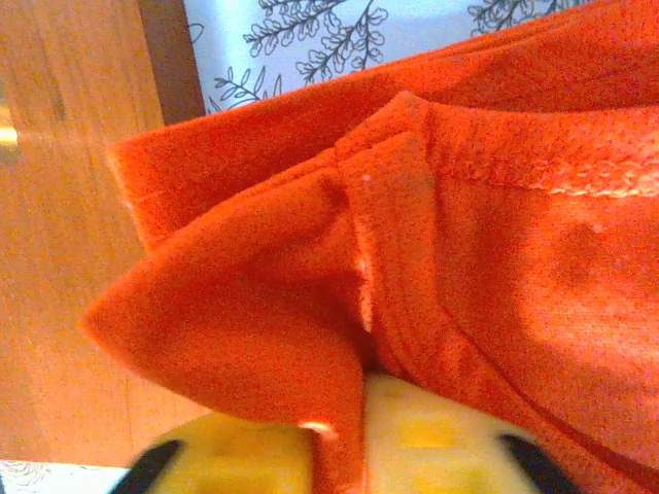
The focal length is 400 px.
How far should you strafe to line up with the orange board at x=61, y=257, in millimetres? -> 78 left
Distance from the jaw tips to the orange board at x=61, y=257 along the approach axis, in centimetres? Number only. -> 3.0
